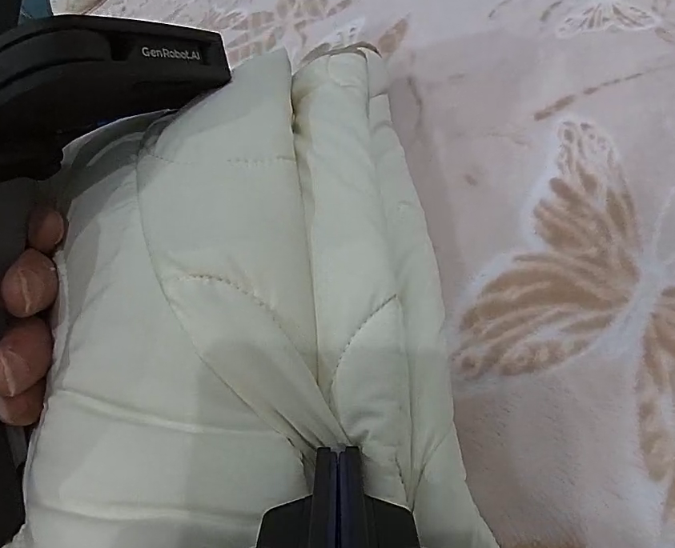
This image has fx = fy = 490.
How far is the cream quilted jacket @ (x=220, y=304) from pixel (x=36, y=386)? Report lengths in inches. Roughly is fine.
3 in.
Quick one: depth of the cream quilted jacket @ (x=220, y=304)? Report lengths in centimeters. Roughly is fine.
13 cm.
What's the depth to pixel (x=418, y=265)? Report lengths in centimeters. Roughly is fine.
15 cm.
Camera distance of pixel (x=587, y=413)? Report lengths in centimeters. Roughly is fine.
11 cm.
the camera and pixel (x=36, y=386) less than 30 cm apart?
Yes.
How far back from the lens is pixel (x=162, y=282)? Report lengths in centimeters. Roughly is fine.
13 cm.
